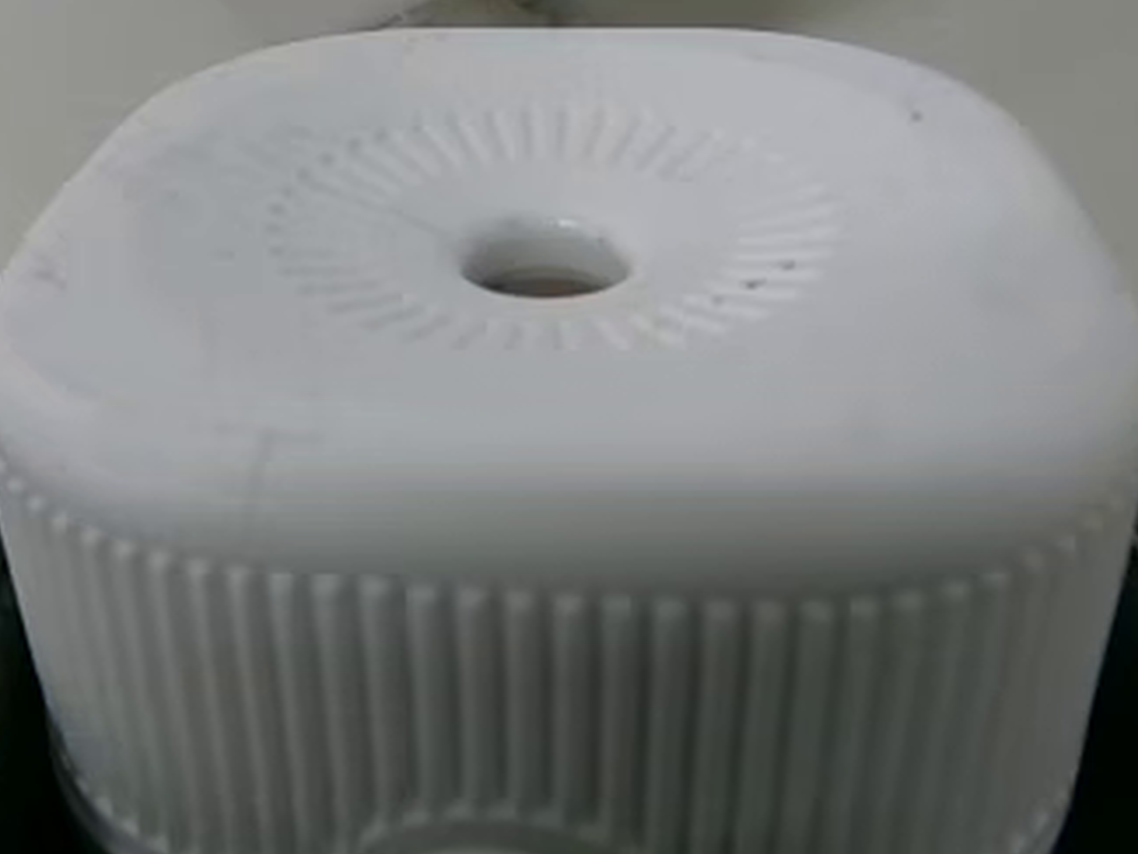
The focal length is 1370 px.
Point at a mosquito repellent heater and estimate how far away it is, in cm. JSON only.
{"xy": [569, 467], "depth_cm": 5.5}
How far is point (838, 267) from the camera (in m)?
0.066
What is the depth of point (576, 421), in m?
0.056
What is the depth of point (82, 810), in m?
0.068
